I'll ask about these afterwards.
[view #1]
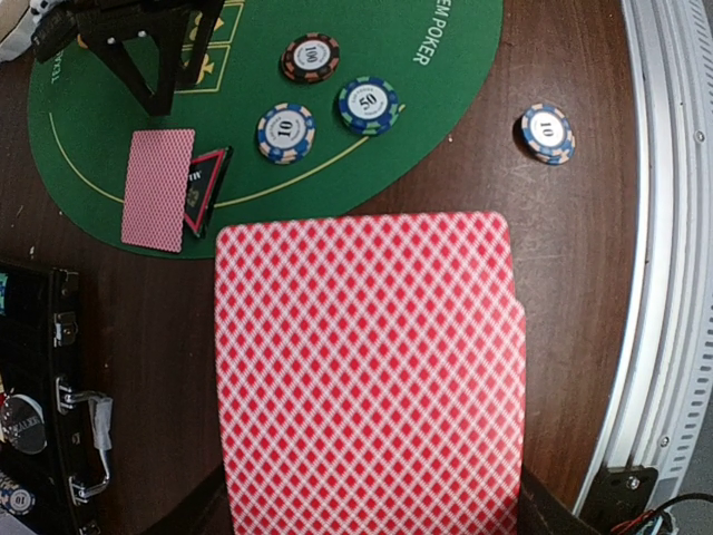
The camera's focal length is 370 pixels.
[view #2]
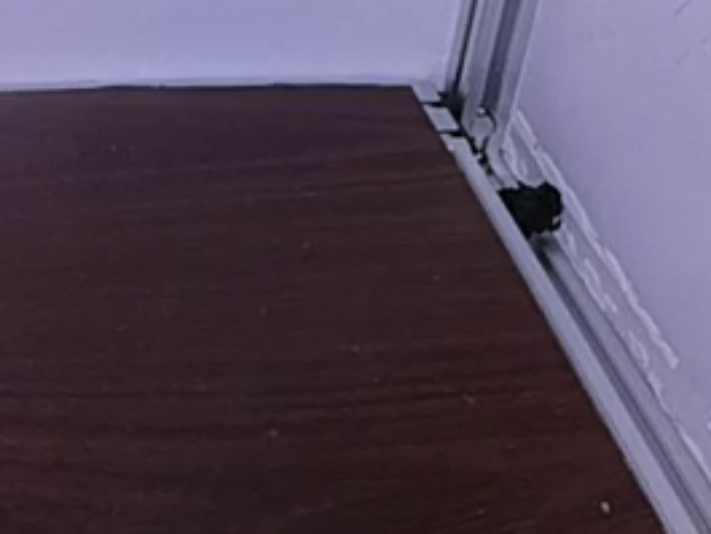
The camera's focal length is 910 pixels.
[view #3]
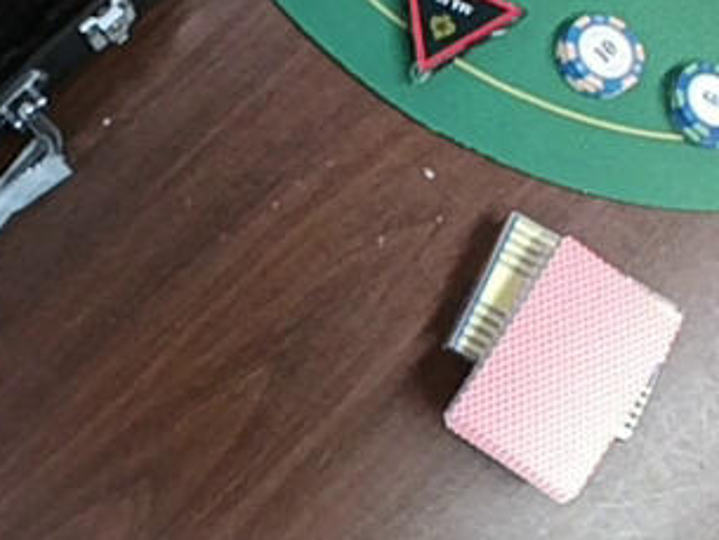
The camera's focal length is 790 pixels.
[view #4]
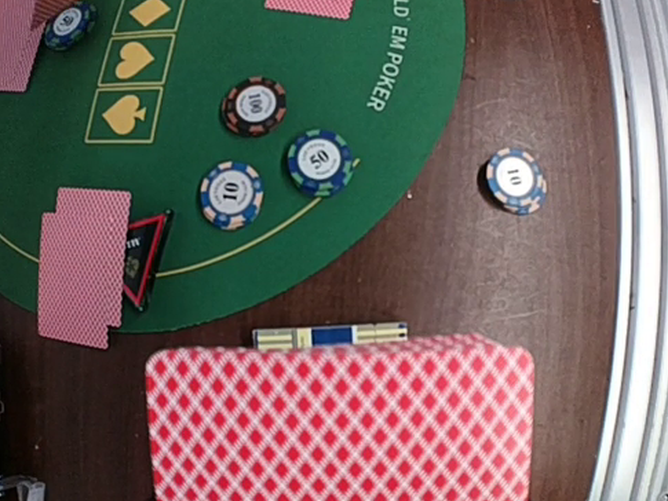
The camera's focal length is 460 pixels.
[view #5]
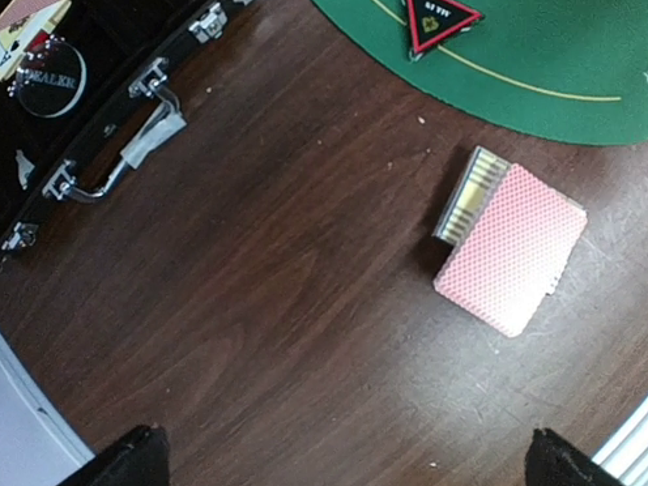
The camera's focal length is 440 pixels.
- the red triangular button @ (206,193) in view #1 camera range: 239 millimetres
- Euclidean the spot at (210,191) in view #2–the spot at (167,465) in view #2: 138 millimetres
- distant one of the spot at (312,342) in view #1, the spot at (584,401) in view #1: The spot at (584,401) in view #1
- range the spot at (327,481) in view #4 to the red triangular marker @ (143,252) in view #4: 246 millimetres
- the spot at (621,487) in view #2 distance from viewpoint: 266 millimetres
